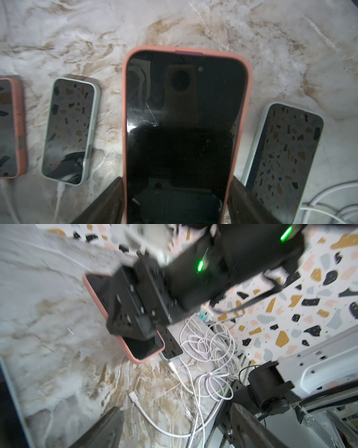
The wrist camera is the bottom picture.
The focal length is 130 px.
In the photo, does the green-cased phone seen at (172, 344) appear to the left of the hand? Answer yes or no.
yes
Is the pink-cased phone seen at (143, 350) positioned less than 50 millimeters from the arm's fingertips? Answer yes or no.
no
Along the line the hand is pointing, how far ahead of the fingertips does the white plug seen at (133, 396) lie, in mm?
96 millimeters forward.
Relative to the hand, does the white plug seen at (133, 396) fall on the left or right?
Left, I think.
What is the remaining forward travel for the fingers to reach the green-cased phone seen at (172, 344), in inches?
Still 9.8 inches.
